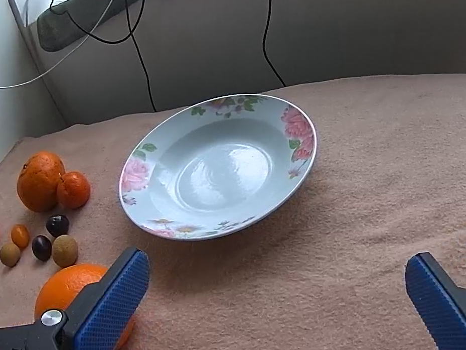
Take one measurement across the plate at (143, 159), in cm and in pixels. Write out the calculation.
True span ≈ 17.4 cm
Opposite edges: (121, 207), (314, 126)
Span in the image = √((314 - 121)² + (207 - 126)²) = 209 px
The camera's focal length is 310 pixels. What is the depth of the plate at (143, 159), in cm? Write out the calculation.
Depth = focal length · true span / span in the image = 310 · 17.4 / 209 = 25.8 cm
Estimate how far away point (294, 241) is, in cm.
21.9
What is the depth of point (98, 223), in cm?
26.5
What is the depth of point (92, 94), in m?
0.536
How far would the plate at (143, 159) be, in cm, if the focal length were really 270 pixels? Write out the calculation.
Depth = focal length · true span / span in the image = 270 · 17.4 / 209 = 22.5 cm
